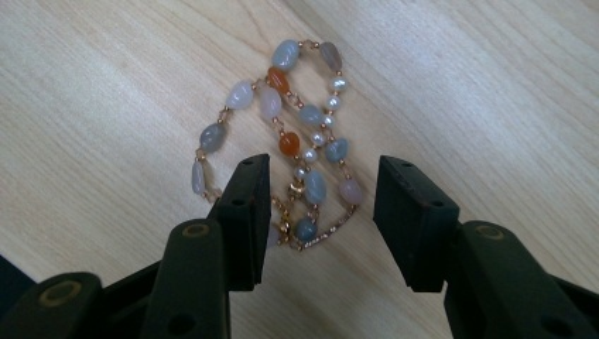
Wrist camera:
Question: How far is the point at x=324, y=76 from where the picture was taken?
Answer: approximately 11.2 cm

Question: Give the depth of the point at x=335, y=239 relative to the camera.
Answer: approximately 12.0 cm

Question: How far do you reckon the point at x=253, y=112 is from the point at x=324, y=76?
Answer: approximately 2.9 cm

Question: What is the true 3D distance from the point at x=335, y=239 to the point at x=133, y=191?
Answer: approximately 8.1 cm

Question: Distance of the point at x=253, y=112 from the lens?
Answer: approximately 11.5 cm

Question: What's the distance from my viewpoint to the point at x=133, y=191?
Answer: approximately 12.0 cm

